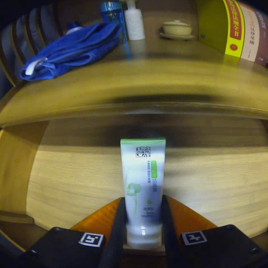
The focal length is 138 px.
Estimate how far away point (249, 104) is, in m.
0.10
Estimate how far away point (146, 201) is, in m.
0.12
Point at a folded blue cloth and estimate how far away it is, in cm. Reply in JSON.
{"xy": [72, 51], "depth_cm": 14.7}
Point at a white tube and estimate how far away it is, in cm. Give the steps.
Location: (143, 186)
Edge pixels: (124, 193), (162, 193)
Span in the image = 162 - 124 = 38 px
True span ≈ 3.5 cm
Distance from the camera = focal length · true span / span in the image = 138 · 3.5 / 38 = 12.7 cm
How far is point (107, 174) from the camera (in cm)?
22.1
